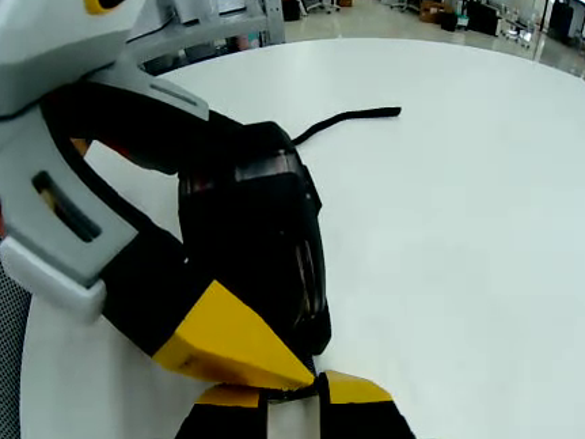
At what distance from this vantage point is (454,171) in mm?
190

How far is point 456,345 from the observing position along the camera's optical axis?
11.6 centimetres

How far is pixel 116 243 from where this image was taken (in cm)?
6.3

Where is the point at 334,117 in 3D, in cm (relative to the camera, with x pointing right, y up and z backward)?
(3.5, 8.7, -23.2)

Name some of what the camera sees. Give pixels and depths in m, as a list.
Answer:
- black tape measure [251,231]: 0.082 m

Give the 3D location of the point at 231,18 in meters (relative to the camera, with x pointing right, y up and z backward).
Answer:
(-0.195, 0.645, -0.738)

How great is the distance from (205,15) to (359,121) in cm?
86.0

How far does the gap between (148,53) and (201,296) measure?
36.67 inches

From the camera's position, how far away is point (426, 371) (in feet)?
0.363

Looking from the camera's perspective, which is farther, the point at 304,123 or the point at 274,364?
the point at 304,123

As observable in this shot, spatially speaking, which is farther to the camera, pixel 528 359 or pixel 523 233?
pixel 523 233

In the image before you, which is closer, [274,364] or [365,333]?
[274,364]

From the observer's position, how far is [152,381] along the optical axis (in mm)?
118

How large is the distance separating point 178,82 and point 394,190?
325mm

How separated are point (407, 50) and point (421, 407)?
0.448 metres

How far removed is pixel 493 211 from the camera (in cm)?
16.5

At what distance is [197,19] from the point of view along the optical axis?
2.602 ft

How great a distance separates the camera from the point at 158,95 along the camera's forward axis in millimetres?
111
